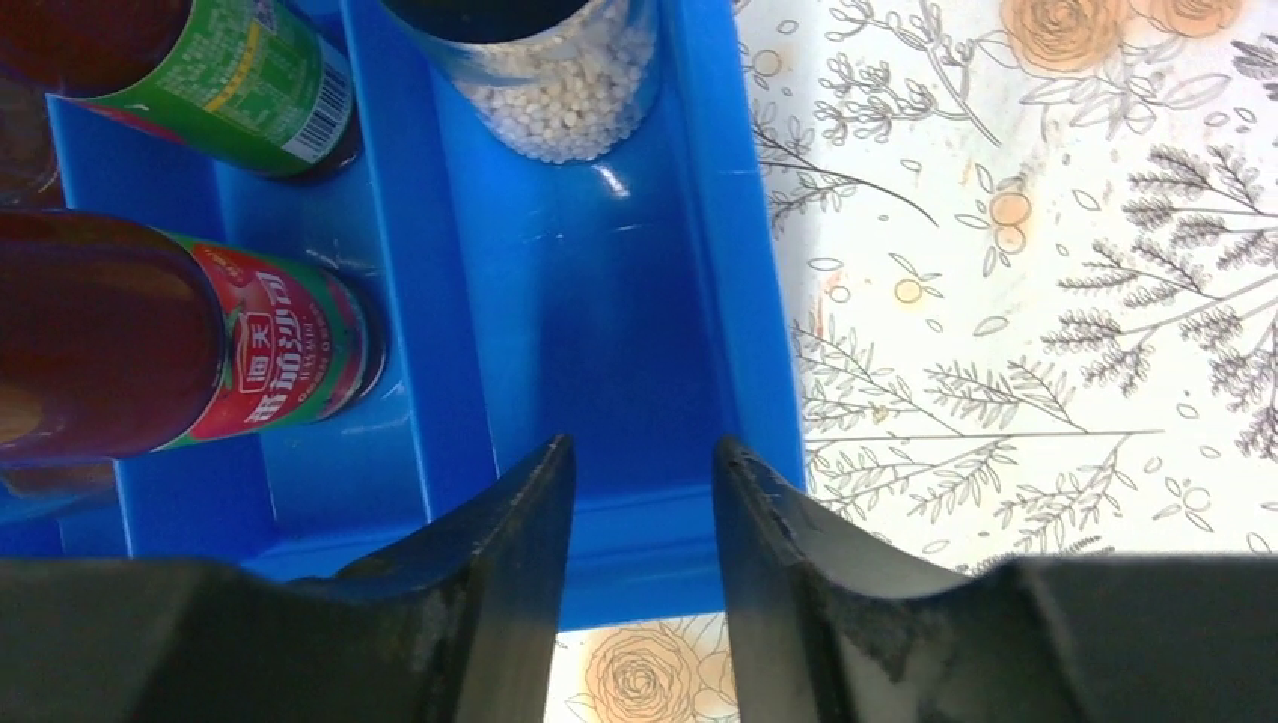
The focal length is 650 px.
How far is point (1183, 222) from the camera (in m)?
0.210
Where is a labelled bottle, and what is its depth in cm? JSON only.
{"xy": [184, 339], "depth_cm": 13.7}
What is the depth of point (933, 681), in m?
0.042
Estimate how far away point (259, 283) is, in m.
0.166
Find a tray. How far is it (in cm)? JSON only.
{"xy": [570, 282], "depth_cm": 21.9}
